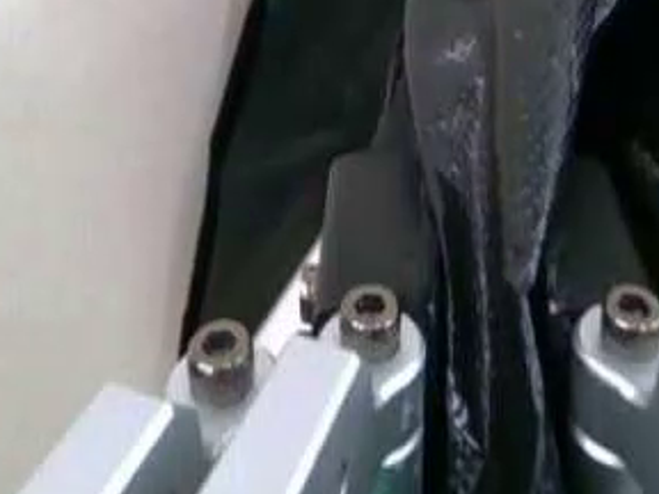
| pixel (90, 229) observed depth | 400 mm |
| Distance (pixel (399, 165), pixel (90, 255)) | 326 mm |
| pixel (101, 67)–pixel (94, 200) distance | 59 mm |
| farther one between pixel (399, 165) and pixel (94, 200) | pixel (94, 200) |
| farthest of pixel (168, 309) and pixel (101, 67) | pixel (168, 309) |
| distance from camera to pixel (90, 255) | 407 mm |
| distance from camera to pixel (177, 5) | 350 mm |
